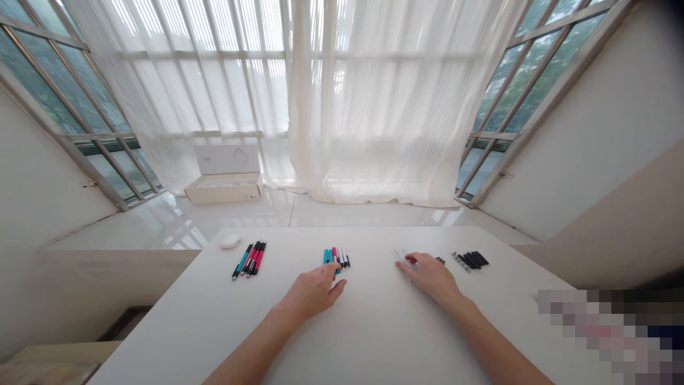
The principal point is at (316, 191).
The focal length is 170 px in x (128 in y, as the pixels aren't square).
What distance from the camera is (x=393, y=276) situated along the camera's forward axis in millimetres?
428

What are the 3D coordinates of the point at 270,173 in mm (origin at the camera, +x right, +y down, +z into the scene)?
(-297, -158, 1087)

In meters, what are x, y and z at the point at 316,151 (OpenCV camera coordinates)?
(0.001, -0.277, 0.865)

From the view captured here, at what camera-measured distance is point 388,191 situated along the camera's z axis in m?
0.977

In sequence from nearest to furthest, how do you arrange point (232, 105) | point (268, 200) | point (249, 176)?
point (232, 105) < point (249, 176) < point (268, 200)

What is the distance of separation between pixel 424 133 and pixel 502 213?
608 mm

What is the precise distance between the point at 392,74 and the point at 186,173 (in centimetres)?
128.1

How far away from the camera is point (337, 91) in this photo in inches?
30.22

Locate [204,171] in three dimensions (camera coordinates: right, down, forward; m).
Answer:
(-0.666, -0.163, 0.998)

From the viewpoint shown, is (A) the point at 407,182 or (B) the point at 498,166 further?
(A) the point at 407,182

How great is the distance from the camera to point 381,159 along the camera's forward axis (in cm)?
93.4

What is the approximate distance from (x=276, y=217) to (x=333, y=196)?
0.665 metres

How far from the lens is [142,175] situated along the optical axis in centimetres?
93.8

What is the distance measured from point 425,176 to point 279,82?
0.989 m

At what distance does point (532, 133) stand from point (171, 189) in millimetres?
1690

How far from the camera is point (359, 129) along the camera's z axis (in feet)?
2.822

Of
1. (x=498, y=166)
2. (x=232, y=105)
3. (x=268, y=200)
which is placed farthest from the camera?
(x=268, y=200)

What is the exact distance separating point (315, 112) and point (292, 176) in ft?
1.639

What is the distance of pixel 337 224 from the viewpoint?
1272mm

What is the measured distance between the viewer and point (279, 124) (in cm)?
89.8

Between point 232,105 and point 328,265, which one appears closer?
point 328,265

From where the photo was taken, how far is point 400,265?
417 millimetres
